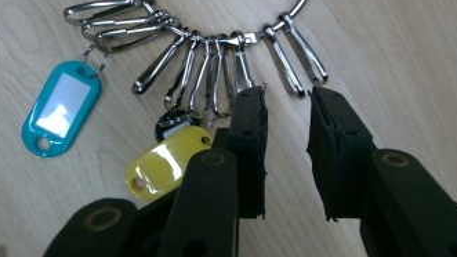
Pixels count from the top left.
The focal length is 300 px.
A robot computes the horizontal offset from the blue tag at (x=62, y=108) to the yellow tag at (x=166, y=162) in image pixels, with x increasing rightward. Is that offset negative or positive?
positive
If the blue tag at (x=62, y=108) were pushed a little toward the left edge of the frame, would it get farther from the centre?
yes
